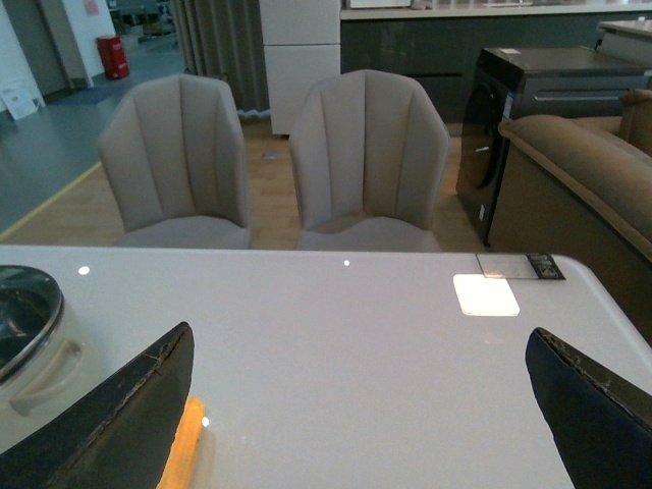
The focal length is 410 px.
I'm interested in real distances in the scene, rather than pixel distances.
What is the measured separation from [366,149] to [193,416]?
37.57 inches

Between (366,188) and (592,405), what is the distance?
1.228 meters

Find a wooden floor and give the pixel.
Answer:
(270, 200)

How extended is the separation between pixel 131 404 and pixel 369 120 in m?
1.172

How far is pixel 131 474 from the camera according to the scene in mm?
74

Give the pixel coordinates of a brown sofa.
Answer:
(586,172)

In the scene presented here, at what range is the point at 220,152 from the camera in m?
1.206

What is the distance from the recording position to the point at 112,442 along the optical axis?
68 mm

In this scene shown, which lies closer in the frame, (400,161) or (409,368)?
(409,368)

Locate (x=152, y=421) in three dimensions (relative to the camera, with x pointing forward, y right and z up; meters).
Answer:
(0.080, -0.035, -0.034)

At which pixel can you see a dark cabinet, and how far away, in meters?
[531,96], 1.603 meters

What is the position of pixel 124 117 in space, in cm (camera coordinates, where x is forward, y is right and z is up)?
(116.2, -58.2, 38.1)

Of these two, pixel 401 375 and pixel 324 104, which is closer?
pixel 401 375

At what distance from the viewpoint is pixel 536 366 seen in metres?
0.097

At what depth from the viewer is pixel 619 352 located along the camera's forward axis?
555 millimetres

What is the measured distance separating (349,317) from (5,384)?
41.4cm

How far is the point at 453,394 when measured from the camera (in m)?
0.498

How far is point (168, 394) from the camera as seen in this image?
86 mm

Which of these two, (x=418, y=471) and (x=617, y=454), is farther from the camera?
(x=418, y=471)

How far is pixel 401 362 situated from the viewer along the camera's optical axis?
542 mm
